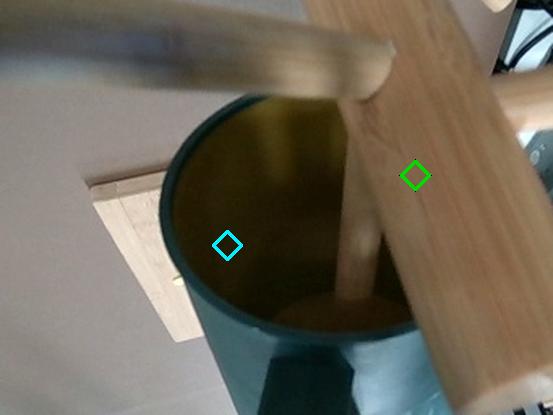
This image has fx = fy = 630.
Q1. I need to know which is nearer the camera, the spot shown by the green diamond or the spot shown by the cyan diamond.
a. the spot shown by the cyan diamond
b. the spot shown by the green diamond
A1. b

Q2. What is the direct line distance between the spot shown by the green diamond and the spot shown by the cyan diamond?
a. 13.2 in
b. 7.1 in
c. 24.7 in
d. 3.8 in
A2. d

